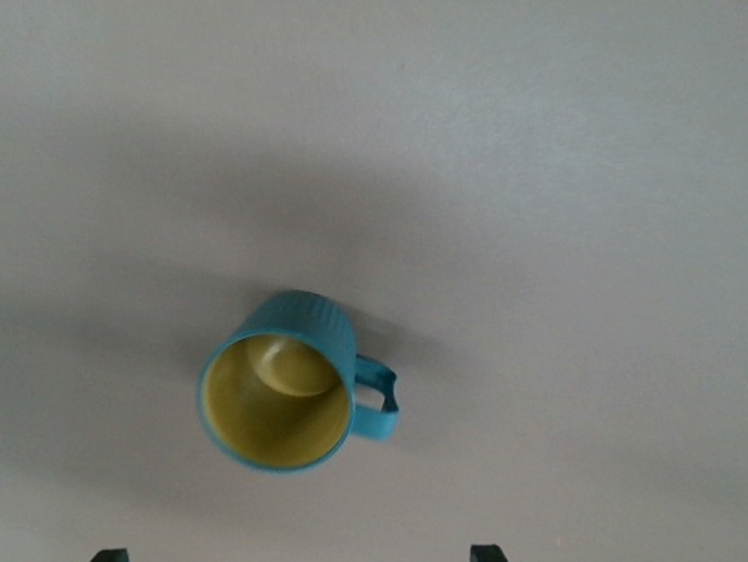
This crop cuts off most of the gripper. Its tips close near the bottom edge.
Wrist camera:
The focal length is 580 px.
1. Determine the left-right offset of the small handle at (373, 425) from the fingertips. A rough figure will do.
Right 3 centimetres.
2. what's the forward distance to the cup at (277, 404) from the fingertips along the gripper's axis
A rough figure will do.
23 centimetres.
3. Would the gripper have to move left or right to meet the cup at (277, 404)?
Left.
4. how far do I still have to push forward to be even with the small handle at (373, 425)
A rough figure will do.
18 centimetres.
